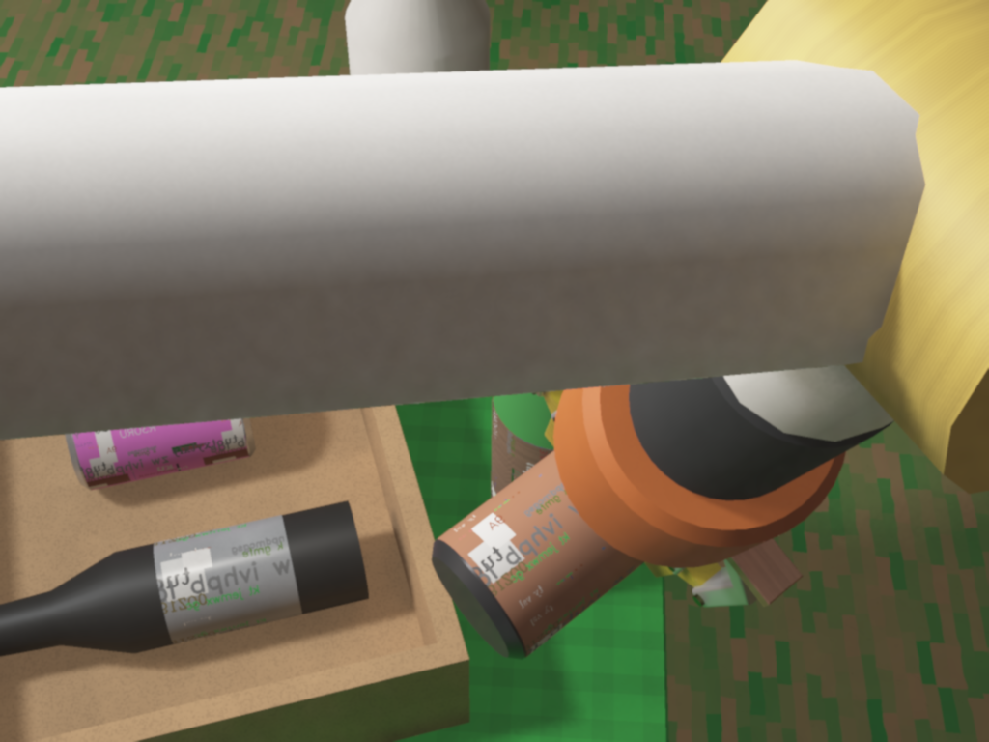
[INFO] the point at x=349, y=737 camera distance: 74.3 cm.
[INFO] closest between the point at x=548, y=602 and the point at x=110, y=661: The point at x=548, y=602.
[INFO] measured depth of the point at x=929, y=436: 21.4 cm.
[INFO] dist the point at x=349, y=737 to the point at x=810, y=78: 60.0 cm.
[INFO] distance camera to the point at x=395, y=672: 70.7 cm.
[INFO] the point at x=617, y=682 vs the point at x=810, y=78 nearer: The point at x=810, y=78.
